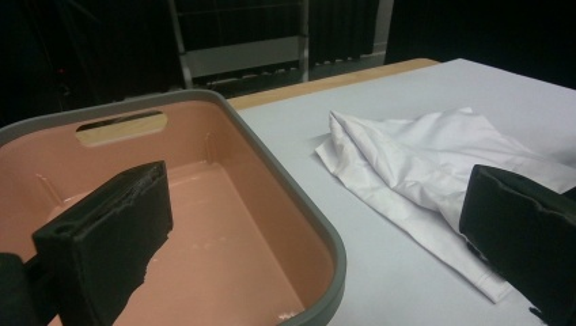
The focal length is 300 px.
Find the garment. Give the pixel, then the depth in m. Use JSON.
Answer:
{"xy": [423, 163], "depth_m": 0.324}

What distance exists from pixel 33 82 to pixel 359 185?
132.9 cm

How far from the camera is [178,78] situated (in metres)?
2.077

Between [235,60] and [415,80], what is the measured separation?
1.466 meters

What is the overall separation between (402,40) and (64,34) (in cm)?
153.3

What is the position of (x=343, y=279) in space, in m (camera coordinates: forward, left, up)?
(0.130, -0.024, -0.051)

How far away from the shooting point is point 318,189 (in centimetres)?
31.1

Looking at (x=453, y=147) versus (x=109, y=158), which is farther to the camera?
(x=453, y=147)

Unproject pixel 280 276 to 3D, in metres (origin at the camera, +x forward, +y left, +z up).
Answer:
(0.227, 0.006, -0.087)

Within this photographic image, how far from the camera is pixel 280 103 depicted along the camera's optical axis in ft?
1.601

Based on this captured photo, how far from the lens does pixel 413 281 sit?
222 millimetres

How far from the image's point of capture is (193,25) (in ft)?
5.610

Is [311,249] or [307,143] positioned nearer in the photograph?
[311,249]

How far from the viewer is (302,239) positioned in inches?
7.27

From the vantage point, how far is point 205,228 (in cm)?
26.9

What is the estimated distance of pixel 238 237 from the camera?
0.854ft

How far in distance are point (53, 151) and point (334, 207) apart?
10.72 inches

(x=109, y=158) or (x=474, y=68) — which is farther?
(x=474, y=68)
